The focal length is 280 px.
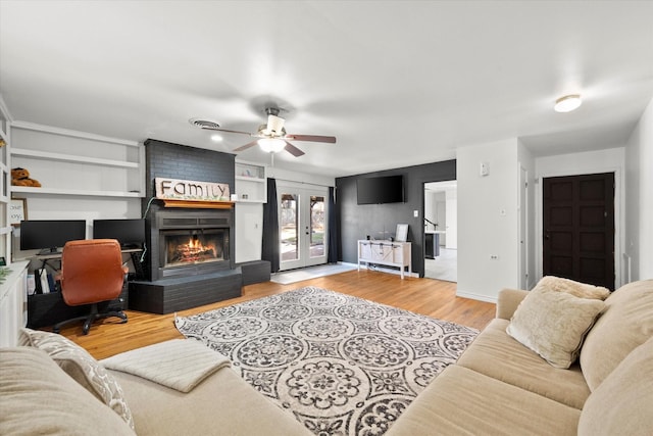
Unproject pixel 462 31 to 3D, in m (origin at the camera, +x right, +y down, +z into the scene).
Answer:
(0.80, -1.10, 1.64)

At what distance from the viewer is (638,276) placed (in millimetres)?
3197

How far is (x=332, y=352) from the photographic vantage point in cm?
246

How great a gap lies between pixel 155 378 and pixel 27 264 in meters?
2.87

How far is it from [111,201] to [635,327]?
5.12 meters

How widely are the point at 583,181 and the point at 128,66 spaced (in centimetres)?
624

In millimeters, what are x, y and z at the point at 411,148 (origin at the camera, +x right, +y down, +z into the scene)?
(1332, -1085, 4379)

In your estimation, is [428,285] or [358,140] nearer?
[358,140]

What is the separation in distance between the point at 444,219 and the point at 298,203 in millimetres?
5692

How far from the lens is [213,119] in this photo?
3070 millimetres

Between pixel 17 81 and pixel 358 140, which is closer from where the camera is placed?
pixel 17 81

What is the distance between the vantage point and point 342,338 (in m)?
2.76

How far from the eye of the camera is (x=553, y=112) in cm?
288

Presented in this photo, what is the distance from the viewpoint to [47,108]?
9.11ft

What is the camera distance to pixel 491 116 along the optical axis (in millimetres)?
3016

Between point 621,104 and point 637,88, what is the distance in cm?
41

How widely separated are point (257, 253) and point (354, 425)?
4.49 metres

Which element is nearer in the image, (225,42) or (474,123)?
(225,42)

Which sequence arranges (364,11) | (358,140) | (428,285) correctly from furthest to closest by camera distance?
(428,285) > (358,140) > (364,11)

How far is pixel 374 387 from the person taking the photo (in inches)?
77.4

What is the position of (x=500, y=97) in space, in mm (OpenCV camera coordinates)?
(1576, -1091, 2537)

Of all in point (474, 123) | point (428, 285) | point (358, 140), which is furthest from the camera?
point (428, 285)

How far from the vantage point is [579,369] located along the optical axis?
145 centimetres
